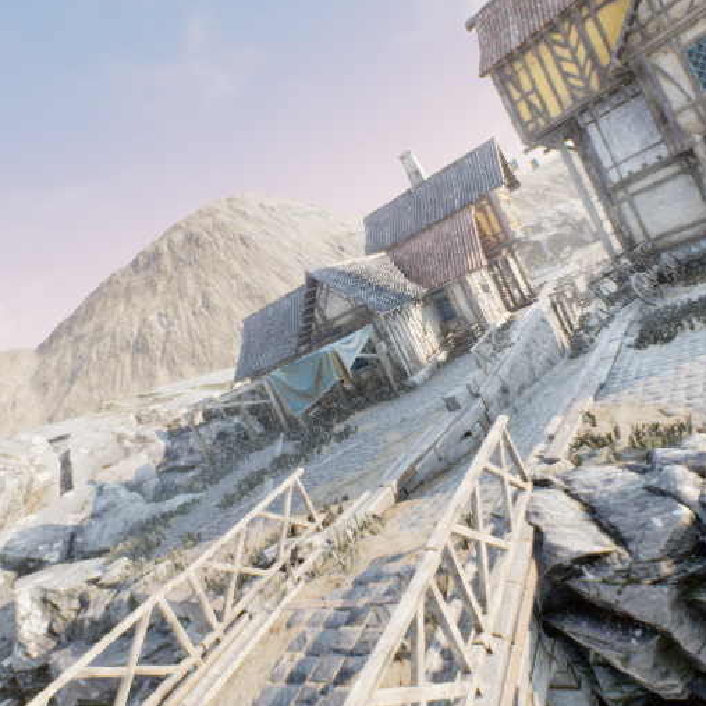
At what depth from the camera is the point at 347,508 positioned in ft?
31.2

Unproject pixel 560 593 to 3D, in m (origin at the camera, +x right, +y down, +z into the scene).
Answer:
(2.51, 2.87, 5.45)

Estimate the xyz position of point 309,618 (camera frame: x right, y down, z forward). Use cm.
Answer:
(-56, 359, 641)

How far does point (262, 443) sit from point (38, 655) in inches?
445

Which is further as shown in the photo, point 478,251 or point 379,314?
point 478,251

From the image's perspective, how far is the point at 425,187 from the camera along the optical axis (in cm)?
2817

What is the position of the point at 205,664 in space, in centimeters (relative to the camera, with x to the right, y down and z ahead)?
(-198, 420, 653)

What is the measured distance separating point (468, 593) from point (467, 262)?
1874 cm

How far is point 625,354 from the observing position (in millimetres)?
10441

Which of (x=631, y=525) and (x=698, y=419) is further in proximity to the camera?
(x=698, y=419)

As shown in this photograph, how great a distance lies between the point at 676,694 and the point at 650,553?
1990mm

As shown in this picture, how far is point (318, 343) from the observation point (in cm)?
2069

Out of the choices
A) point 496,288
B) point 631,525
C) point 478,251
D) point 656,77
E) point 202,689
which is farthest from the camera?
point 496,288

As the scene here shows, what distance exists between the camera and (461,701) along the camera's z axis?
375cm

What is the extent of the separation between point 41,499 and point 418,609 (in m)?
22.0

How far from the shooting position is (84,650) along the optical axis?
1160 cm

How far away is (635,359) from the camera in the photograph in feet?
32.2

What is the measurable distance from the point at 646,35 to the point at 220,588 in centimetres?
1745

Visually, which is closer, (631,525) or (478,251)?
(631,525)

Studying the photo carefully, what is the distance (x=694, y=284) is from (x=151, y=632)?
1752 cm

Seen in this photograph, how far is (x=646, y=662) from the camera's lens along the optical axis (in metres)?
4.82

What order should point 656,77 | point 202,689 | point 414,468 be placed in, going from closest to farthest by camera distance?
1. point 202,689
2. point 414,468
3. point 656,77

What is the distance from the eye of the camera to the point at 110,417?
115ft
